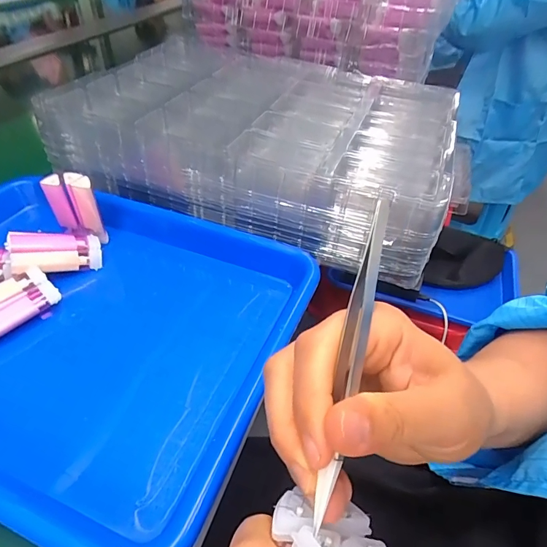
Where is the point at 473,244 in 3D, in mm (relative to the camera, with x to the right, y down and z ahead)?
(398, -58, 790)

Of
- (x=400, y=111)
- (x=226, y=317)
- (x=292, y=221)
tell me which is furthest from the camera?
(x=400, y=111)

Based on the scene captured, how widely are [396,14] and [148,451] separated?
0.64 meters

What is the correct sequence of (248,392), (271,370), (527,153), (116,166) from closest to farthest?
(271,370) < (248,392) < (116,166) < (527,153)

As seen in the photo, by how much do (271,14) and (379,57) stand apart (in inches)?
7.44

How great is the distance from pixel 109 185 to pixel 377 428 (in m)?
0.38

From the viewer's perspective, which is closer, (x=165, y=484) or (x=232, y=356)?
(x=165, y=484)

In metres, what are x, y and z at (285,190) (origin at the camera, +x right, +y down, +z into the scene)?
(0.010, -0.072, 0.343)

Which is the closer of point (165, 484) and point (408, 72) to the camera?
point (165, 484)

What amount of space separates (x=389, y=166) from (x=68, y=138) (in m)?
0.32

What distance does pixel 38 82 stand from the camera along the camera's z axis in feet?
6.92

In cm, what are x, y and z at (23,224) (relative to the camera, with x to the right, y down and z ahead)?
(-26.1, -5.1, 41.4)

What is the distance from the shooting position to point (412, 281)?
14.32 inches

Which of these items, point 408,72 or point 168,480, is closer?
point 168,480

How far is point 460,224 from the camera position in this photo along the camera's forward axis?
149.4 cm

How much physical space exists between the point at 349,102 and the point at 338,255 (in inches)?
9.60

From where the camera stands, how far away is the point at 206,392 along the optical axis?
264 mm

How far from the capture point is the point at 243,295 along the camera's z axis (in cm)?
33.1

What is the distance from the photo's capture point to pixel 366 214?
13.19 inches

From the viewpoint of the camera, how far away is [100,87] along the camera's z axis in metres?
0.45

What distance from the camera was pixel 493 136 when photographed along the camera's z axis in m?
1.21

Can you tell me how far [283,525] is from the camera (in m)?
0.14

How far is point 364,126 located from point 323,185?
0.17m
